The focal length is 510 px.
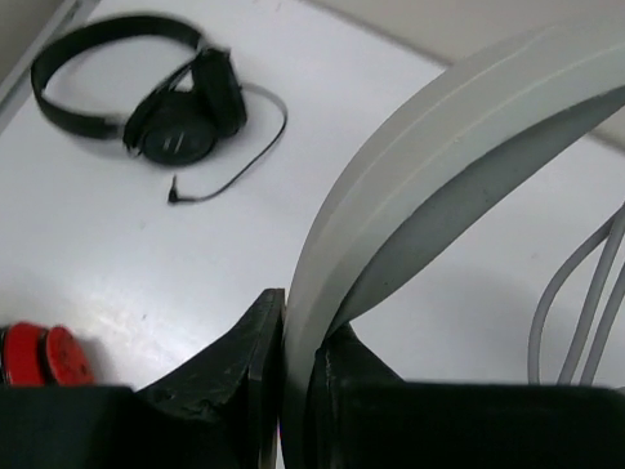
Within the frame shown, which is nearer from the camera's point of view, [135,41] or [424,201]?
[424,201]

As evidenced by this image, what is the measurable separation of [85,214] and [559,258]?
436 mm

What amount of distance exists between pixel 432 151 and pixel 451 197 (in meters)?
0.016

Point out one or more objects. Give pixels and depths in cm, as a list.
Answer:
- grey headphones [424, 142]: 9.1 cm

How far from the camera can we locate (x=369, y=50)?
20.39 inches

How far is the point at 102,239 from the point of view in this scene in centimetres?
44.3

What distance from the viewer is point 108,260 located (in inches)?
17.24

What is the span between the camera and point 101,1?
1.675 feet

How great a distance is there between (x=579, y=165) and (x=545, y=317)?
6.41 inches

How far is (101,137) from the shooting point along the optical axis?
1.372ft

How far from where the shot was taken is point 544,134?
0.095 m

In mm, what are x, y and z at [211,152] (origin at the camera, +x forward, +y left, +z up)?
(472, 93, 75)

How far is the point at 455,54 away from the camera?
502mm

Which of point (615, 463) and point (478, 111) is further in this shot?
point (478, 111)

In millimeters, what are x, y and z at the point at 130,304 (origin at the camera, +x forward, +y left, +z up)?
(429, 154, -60)

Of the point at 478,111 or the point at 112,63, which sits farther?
the point at 112,63

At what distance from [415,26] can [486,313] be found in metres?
0.283

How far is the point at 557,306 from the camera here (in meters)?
0.459
